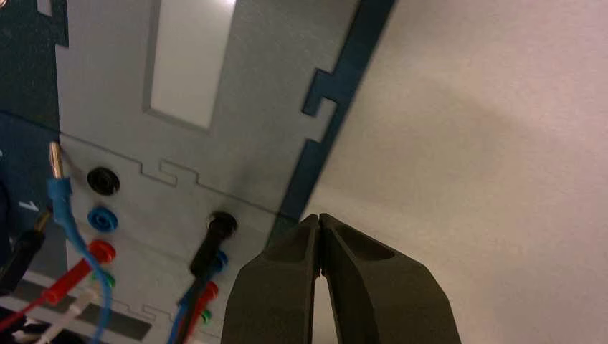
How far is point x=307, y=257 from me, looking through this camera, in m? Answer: 0.091m
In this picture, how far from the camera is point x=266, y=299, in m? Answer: 0.070m
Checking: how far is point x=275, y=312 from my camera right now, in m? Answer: 0.069m
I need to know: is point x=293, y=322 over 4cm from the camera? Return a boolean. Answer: true
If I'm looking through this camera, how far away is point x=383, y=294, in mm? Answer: 72mm
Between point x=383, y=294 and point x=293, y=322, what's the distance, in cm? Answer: 2.2cm
